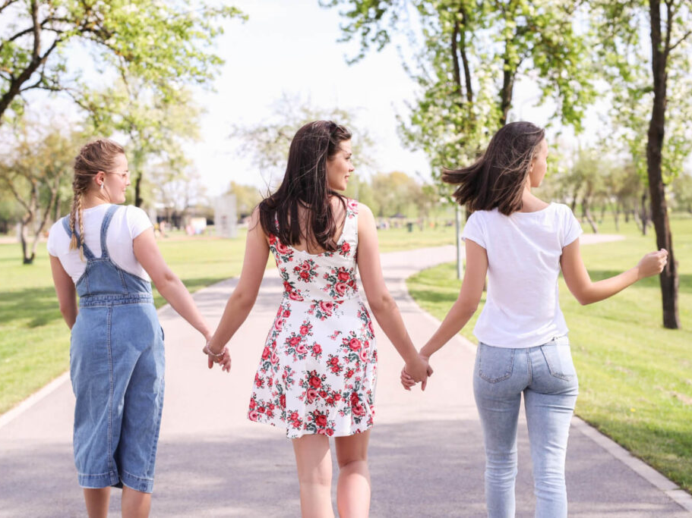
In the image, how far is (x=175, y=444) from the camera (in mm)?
5538

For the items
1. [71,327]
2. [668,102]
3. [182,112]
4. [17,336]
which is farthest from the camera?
[182,112]

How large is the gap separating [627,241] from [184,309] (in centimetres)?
5318

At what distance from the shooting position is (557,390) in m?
3.05

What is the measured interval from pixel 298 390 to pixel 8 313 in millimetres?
16406

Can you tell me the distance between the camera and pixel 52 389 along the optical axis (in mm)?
7468

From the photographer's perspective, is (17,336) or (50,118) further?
(50,118)

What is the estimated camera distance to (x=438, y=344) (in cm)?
334

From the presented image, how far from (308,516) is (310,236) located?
1.11 m

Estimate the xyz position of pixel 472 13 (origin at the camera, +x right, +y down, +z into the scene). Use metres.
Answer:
(2.67, -5.22, 16.54)

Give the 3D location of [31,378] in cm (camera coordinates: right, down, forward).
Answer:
(-333, 126, 820)

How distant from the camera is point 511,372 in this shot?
120 inches

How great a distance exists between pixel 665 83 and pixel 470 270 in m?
12.6

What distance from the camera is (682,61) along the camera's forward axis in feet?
63.7

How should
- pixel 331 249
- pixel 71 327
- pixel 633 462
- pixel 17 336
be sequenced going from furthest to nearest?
pixel 17 336
pixel 633 462
pixel 71 327
pixel 331 249

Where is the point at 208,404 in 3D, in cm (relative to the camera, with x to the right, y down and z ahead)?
(-120, 127, 678)

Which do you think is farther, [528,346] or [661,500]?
[661,500]

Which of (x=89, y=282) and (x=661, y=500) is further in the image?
(x=661, y=500)

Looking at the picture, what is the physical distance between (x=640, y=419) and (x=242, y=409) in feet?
10.7

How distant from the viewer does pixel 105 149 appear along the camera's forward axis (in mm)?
3421

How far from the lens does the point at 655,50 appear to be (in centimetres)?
1402

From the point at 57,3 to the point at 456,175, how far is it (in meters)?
11.4

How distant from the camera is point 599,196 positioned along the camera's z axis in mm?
76108
